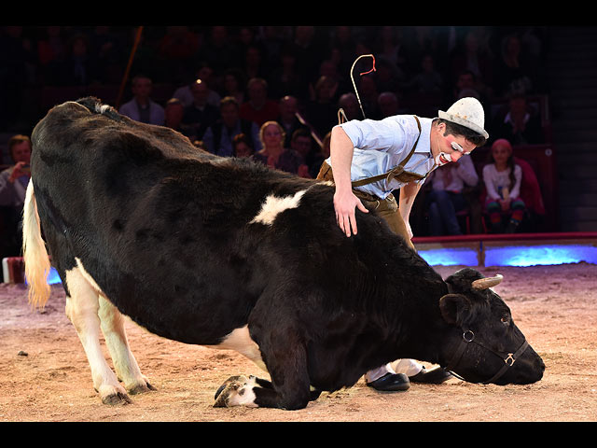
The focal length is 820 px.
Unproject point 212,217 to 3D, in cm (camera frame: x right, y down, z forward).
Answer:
(-46, -4, 431)

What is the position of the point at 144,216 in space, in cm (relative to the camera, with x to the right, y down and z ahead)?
(-84, -4, 446)

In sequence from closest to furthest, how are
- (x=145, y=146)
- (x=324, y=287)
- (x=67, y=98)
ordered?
(x=324, y=287) < (x=145, y=146) < (x=67, y=98)

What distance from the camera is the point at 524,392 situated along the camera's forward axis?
4.43 metres

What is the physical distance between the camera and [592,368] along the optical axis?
4.97 metres

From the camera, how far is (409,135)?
14.7ft

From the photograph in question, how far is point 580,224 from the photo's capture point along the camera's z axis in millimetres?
11422

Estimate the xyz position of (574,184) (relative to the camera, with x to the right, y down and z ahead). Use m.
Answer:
(4.16, -0.60, 12.34)

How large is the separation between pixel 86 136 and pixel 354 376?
7.07 feet

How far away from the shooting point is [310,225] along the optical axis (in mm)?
4145

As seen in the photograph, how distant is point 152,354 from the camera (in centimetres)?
596

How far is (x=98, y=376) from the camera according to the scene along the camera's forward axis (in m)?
4.70

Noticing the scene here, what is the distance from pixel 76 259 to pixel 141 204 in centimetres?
64

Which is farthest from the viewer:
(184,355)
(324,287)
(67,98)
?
(67,98)

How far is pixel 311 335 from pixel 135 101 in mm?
7961

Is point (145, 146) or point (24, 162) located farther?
point (24, 162)

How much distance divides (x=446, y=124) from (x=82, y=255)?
87.2 inches

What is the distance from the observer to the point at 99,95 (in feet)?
40.8

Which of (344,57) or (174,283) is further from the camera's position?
(344,57)

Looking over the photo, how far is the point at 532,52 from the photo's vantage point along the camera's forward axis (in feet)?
44.7

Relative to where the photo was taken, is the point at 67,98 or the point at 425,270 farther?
the point at 67,98

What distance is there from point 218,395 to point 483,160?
7524 mm

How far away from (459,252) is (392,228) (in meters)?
4.61
